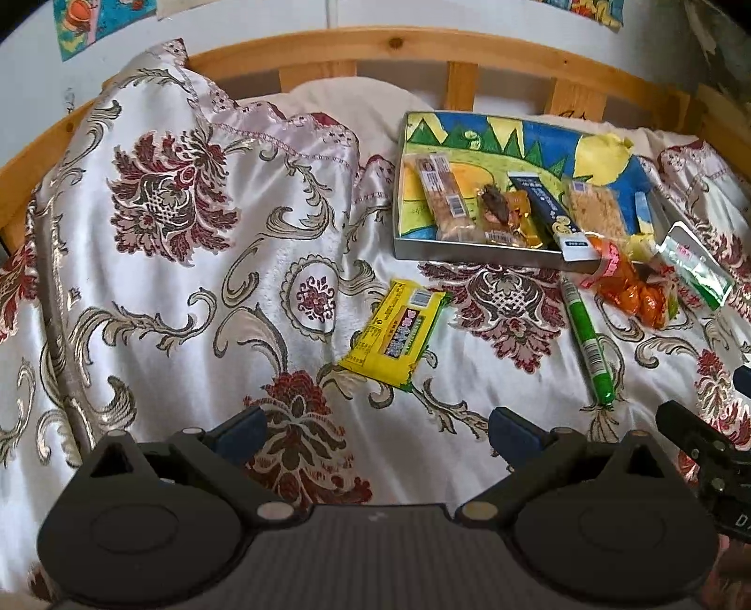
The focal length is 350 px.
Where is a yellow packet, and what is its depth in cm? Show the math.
Pixel: (387, 352)
Edge pixels: (371, 318), (426, 344)
Apparent size = sqrt((426 - 371)^2 + (344 - 318)^2) = 61 px
Real size ≈ 5.1 cm
Depth = focal length * real size / apparent size = 350 * 5.1 / 61 = 29.3 cm
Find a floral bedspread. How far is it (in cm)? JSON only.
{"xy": [199, 268], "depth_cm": 28.3}
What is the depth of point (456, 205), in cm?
34.6
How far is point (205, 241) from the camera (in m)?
0.297
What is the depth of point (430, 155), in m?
0.387
